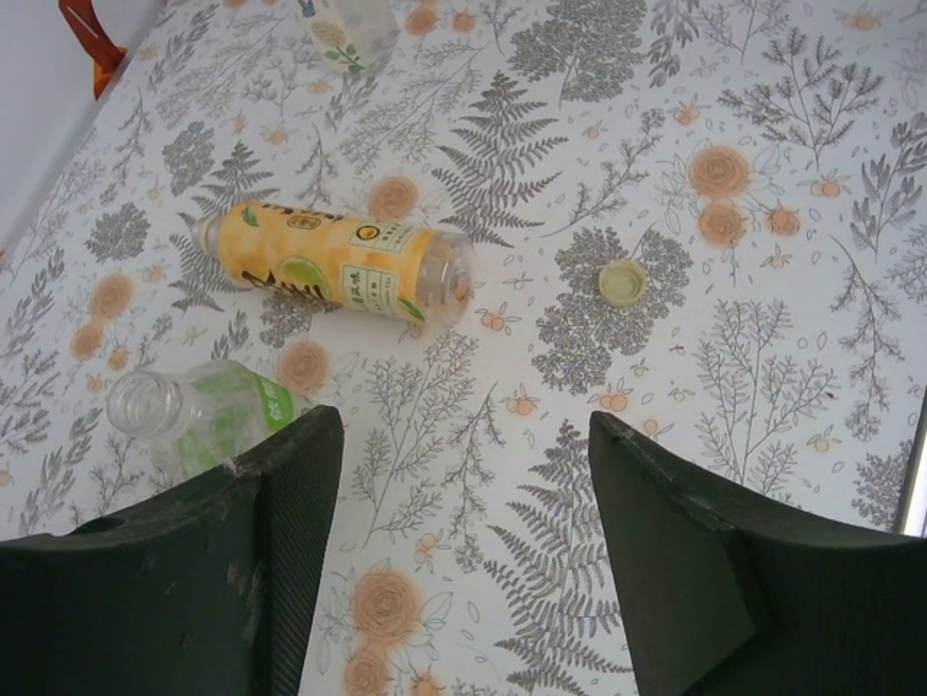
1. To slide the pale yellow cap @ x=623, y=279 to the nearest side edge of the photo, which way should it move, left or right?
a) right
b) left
a)
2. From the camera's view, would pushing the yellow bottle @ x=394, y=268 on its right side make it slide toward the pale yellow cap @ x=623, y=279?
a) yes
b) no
b)
